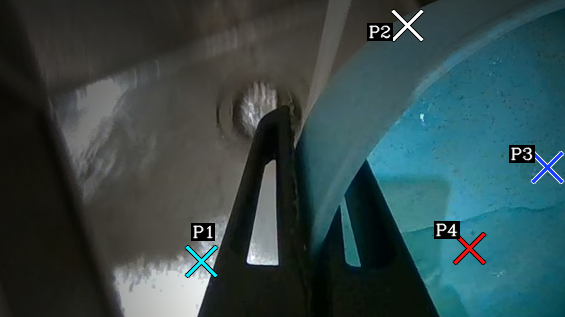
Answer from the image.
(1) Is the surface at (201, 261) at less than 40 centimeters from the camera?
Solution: no
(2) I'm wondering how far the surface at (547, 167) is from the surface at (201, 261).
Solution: 39.8 centimeters
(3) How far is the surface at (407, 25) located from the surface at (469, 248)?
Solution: 8.9 centimeters
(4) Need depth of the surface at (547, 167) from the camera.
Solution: 16.0 centimeters
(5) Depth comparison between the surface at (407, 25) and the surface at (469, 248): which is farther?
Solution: the surface at (469, 248)
